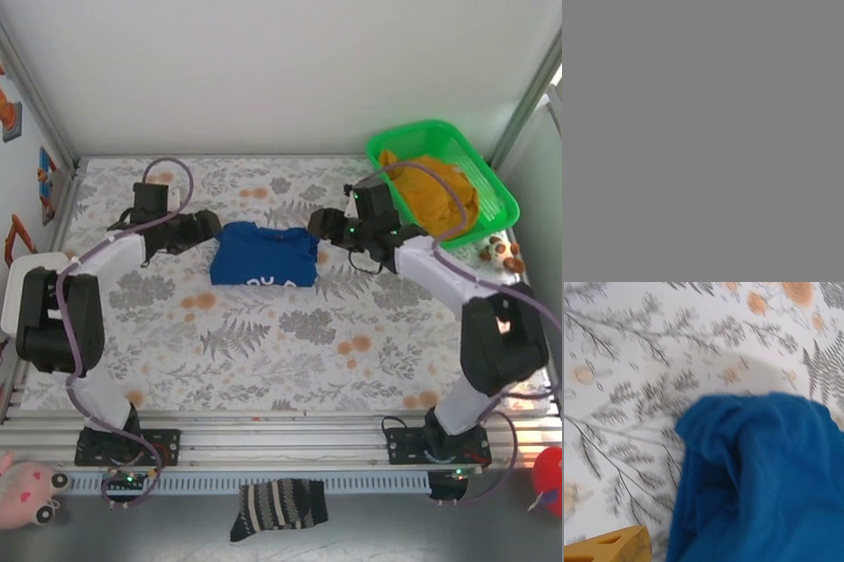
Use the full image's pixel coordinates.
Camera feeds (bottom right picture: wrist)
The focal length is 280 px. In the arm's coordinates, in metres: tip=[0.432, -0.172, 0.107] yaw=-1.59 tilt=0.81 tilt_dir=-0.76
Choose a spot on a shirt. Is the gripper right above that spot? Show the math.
Shirt: pixel (797, 506)
Going straight down, the gripper lands at: (657, 507)
Error right in the image: about 0.066 m
Error up in the image: about 0.000 m
Image right, in the arm's axes = (cos(yaw), sin(yaw)) = (cos(-1.59), sin(-1.59)) = (-0.019, -1.000)
Image up, in the arm's axes = (-sin(yaw), cos(yaw)) = (1.000, -0.019)
Move = error right * image right + error up * image up = 0.066 * (-0.019, -1.000) + 0.000 * (1.000, -0.019) = (-0.001, -0.066) m
New position = tip + move = (0.432, -0.172) + (-0.001, -0.066) = (0.431, -0.238) m
Length of the move = sqrt((-0.001)^2 + (-0.066)^2) = 0.066 m
Lined up (within 0.02 m)? 0.066 >= 0.02, so no
